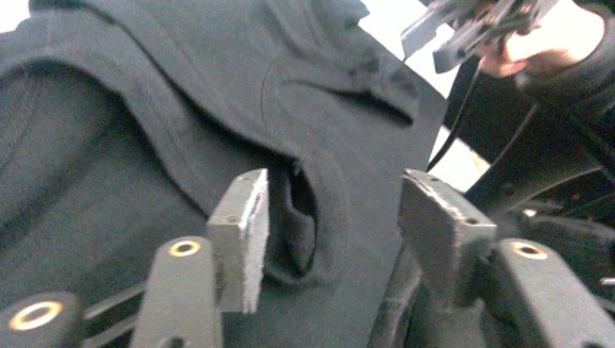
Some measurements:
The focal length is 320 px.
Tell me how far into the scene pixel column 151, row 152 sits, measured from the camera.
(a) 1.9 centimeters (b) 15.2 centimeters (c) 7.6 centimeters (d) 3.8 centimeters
b
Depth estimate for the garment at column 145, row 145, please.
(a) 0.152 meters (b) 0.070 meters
a
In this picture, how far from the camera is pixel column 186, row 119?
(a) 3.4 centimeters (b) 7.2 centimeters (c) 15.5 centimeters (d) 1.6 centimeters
c
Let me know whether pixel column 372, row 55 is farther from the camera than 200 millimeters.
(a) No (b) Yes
b
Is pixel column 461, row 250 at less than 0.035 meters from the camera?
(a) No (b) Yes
a
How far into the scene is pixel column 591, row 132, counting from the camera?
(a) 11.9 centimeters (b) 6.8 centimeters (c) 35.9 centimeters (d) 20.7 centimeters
c
